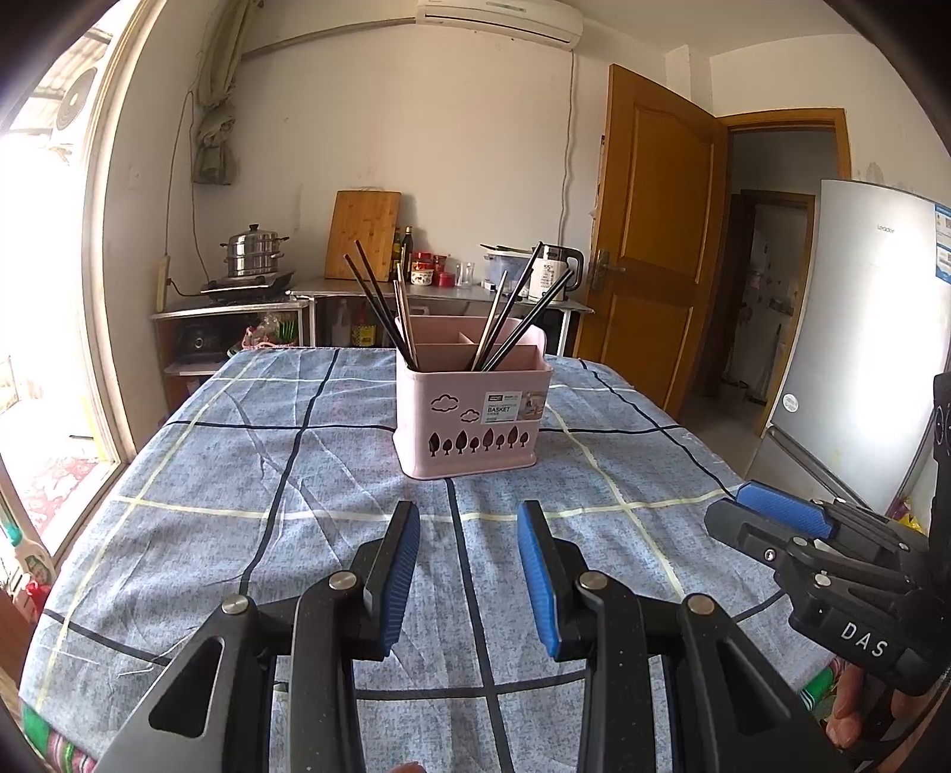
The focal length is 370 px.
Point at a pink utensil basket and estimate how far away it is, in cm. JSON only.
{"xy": [460, 422], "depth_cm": 34.6}
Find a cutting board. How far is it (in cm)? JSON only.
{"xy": [364, 216], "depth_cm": 144.5}
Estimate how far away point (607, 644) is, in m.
0.06
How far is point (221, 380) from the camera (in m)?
0.50
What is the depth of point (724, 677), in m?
0.05
